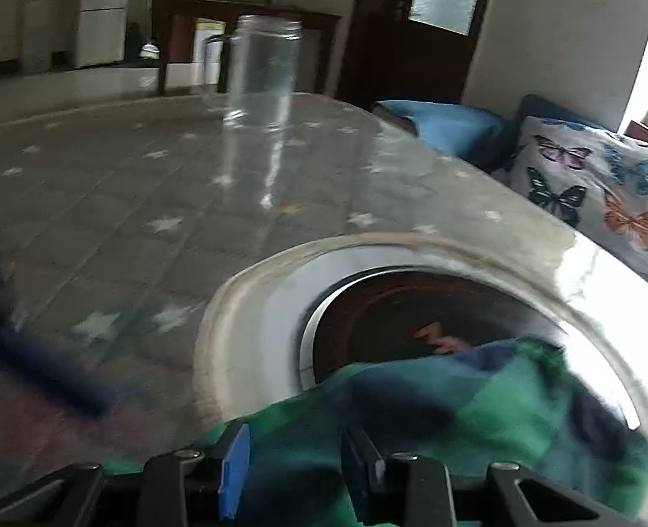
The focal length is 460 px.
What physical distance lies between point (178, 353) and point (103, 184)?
0.223 metres

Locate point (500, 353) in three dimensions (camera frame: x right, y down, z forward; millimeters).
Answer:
(95, 46, 234)

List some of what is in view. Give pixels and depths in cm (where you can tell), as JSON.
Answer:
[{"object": "glass jar", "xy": [263, 73]}, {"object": "garment", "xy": [450, 391], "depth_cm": 19.5}]

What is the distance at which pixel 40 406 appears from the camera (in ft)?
0.596

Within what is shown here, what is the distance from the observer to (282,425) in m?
0.173

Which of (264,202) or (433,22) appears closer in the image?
(264,202)

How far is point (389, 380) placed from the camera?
0.635 feet

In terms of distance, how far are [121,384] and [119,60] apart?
16.777ft

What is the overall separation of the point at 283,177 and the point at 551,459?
0.350 meters

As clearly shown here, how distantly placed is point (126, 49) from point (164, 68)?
2.083 meters

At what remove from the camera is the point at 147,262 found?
0.293 meters

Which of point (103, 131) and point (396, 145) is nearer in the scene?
point (103, 131)

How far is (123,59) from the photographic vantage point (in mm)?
4377

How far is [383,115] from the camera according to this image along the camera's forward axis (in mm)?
1519

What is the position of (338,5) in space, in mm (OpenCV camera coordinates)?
(113, -1607, 2572)

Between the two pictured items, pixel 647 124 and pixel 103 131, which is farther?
pixel 647 124

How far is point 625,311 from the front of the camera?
0.387m

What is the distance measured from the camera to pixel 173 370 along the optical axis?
0.222 m
